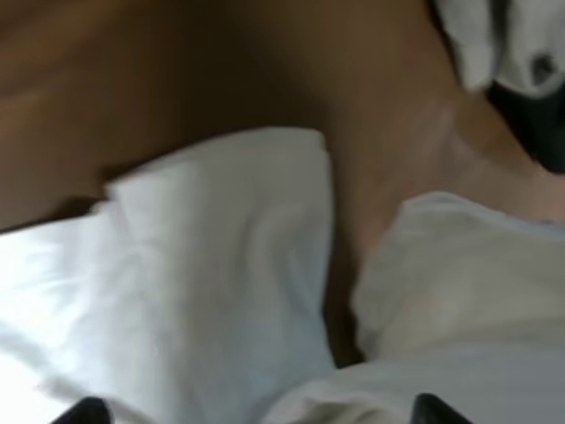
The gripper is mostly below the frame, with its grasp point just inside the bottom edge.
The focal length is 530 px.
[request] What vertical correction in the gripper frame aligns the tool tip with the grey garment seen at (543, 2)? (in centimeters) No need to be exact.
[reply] up: 6
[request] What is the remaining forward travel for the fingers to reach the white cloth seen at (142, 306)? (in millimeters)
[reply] 125
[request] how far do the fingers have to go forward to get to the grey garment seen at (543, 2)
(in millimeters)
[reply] 277
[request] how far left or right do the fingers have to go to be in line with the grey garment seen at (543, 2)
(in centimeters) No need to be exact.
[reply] right: 18
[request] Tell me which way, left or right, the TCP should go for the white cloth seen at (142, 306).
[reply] left
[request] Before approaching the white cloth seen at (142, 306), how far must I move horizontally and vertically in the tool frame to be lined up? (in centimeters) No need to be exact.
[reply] left: 5 and down: 6
